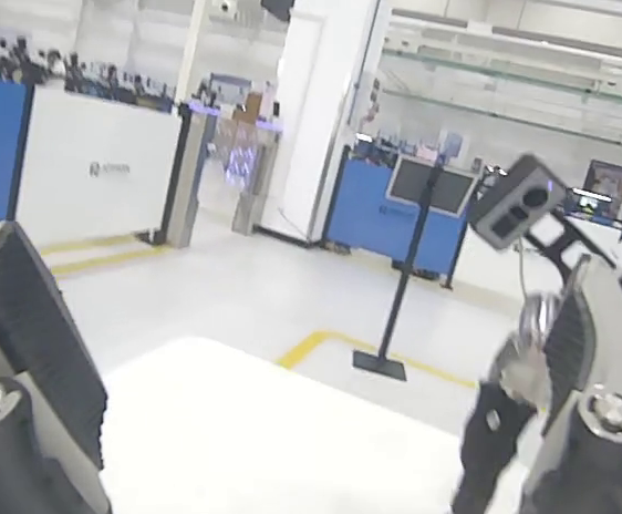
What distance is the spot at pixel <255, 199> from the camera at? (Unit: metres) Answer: 4.76m
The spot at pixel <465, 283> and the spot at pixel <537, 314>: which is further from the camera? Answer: the spot at pixel <465, 283>
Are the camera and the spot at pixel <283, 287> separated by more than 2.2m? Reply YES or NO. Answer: YES
